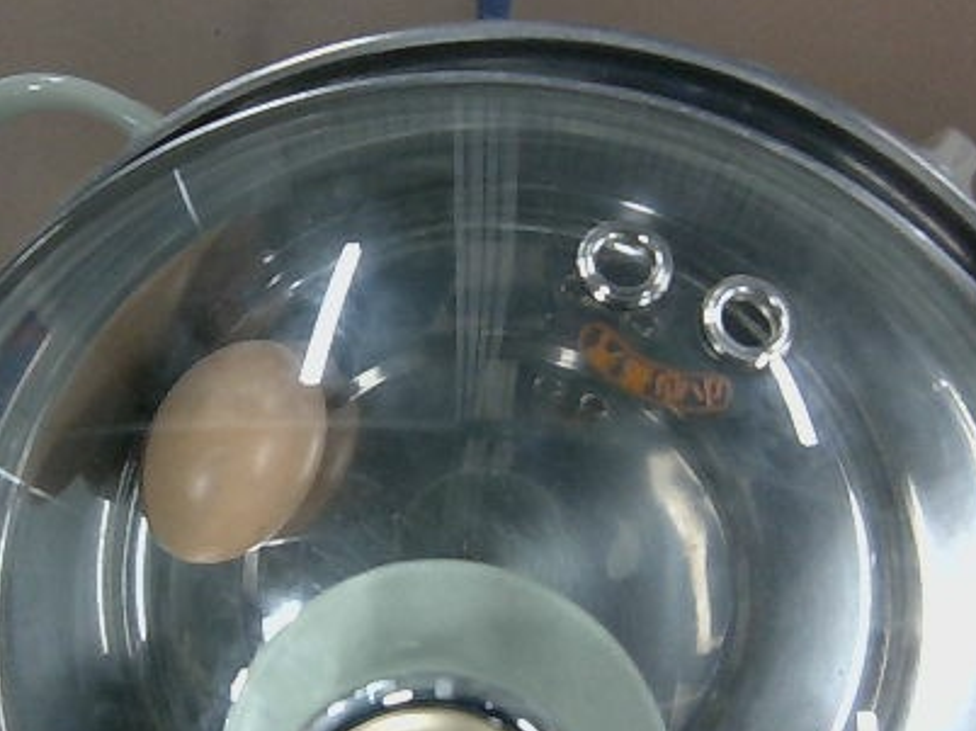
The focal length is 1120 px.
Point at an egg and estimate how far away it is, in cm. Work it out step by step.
Pixel: (236, 435)
Edges: (235, 343), (235, 554)
Span in pixels = 554 - 343 = 211 px
Actual span ≈ 5.4 cm
Distance from the camera = focal length * actual span / span in pixels = 1120 * 5.4 / 211 = 28.7 cm
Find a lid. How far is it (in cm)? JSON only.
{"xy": [598, 319], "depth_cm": 26.3}
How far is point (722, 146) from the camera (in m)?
0.192
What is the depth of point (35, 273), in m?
0.211
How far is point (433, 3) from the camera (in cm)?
32.8
